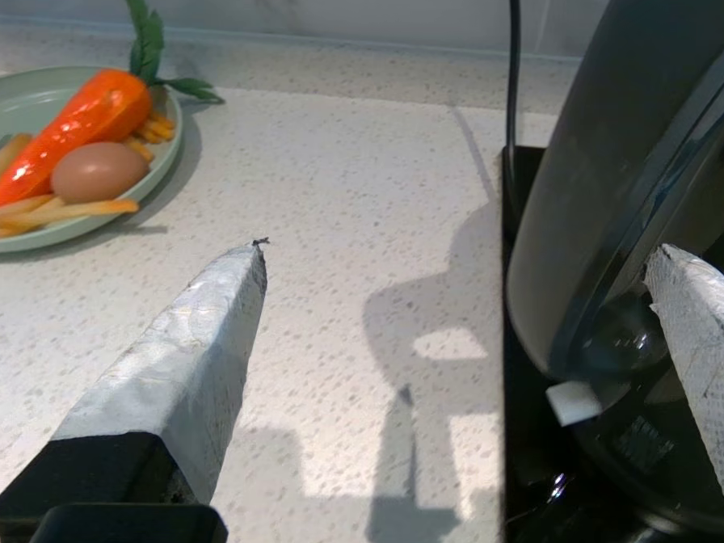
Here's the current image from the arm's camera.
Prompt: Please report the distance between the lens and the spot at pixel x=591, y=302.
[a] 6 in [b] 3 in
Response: a

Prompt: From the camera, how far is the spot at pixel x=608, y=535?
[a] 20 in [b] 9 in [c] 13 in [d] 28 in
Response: b

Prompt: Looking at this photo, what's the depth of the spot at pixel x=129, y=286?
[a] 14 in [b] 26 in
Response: a

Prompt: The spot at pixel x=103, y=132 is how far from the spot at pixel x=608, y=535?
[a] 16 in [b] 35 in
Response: a

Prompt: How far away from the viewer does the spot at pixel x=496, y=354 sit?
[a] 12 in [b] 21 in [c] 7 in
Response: a

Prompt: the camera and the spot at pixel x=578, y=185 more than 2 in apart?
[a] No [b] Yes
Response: b

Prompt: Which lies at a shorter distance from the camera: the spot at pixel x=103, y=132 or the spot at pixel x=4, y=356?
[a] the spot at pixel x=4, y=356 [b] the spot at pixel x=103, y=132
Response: a

